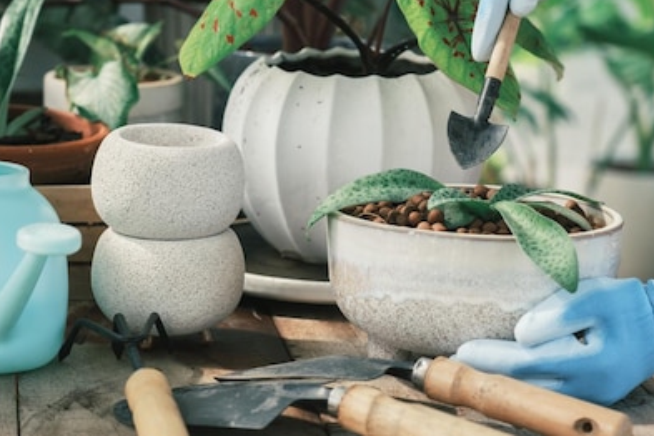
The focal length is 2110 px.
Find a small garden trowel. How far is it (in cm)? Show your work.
Location: (480, 127)
Opposite edges: (465, 167), (515, 15)
Size in the image = √((515 − 465)² + (167 − 15)²) = 160 px
Real size ≈ 12.4 cm
Depth = focal length × real size / size in the image = 2110 × 12.4 / 160 = 163.5 cm
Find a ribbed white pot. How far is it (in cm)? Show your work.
Location: (335, 138)
Opposite edges: (245, 165), (475, 99)
Size in the image = √((475 − 245)² + (165 − 99)²) = 239 px
Real size ≈ 20.3 cm
Depth = focal length × real size / size in the image = 2110 × 20.3 / 239 = 179.2 cm
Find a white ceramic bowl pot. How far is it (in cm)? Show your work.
Location: (445, 282)
Opposite edges: (335, 288), (618, 265)
Size in the image = √((618 − 335)² + (288 − 265)²) = 284 px
Real size ≈ 20.7 cm
Depth = focal length × real size / size in the image = 2110 × 20.7 / 284 = 153.8 cm
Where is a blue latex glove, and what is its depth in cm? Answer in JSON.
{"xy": [613, 330], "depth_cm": 152.3}
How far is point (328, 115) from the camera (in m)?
1.786
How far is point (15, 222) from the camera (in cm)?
156.0
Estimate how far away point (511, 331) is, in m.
1.538
